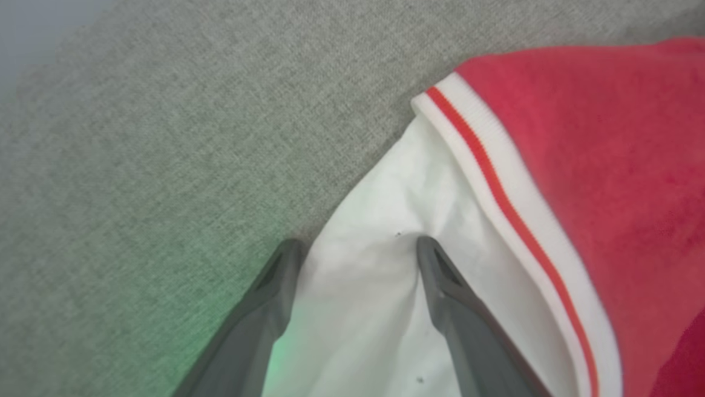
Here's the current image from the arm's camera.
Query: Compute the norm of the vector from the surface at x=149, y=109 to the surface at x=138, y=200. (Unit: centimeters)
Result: Straight line: 3 centimeters.
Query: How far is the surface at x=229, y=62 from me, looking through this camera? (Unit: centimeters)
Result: Looks like 10 centimeters.
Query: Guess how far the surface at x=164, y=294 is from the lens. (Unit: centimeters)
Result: Roughly 10 centimeters from the viewpoint.
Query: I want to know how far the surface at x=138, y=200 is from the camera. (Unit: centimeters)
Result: 10 centimeters, roughly.
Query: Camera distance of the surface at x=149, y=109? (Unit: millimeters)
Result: About 103 millimeters from the camera.
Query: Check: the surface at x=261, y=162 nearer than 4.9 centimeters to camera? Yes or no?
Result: no
